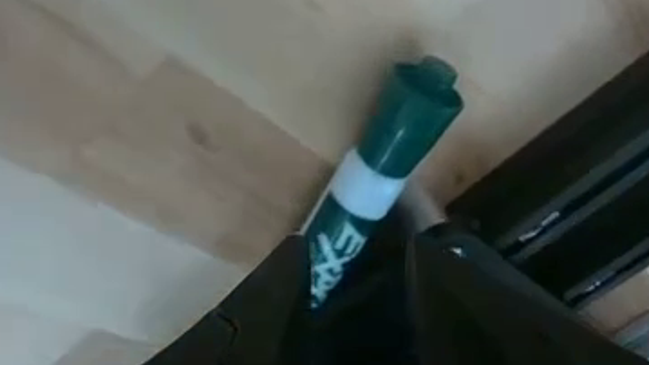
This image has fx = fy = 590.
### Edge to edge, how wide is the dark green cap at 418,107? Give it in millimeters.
Roughly 16 millimeters

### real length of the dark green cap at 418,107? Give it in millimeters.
Roughly 30 millimeters

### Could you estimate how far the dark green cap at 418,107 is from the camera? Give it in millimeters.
Roughly 132 millimeters

